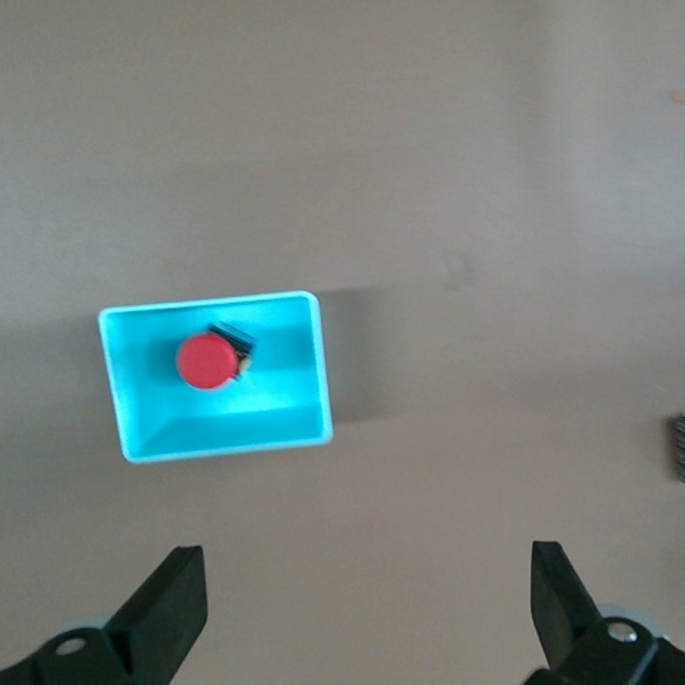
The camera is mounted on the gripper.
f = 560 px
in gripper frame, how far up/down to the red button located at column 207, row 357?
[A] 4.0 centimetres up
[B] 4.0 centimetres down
A
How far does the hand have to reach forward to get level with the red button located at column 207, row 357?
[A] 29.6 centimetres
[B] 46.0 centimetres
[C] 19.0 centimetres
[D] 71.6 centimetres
C
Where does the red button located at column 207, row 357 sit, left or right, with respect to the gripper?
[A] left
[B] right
A
